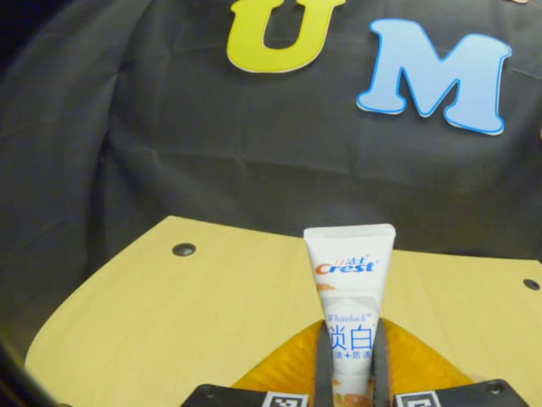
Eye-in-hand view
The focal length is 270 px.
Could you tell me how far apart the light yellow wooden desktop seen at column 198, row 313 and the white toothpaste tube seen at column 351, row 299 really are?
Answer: 0.372 metres.
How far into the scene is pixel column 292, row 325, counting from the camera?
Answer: 0.378 metres.
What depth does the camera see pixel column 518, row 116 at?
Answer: 0.383 metres.
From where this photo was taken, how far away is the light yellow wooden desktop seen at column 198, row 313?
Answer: 0.393 metres.
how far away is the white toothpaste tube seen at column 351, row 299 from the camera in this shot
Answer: 0.099 metres.
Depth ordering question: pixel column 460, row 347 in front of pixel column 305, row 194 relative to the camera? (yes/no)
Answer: Yes.
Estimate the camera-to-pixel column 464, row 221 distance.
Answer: 0.531 metres.
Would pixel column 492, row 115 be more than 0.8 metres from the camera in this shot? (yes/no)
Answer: No.
